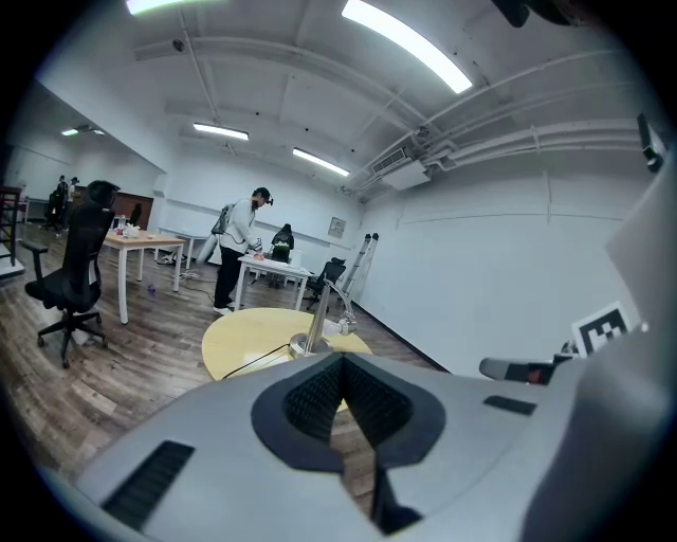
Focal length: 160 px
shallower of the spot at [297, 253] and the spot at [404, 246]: The spot at [297, 253]
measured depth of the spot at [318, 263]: 465 centimetres
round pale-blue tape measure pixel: No round pale-blue tape measure in this image
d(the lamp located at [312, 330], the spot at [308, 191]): 455 centimetres
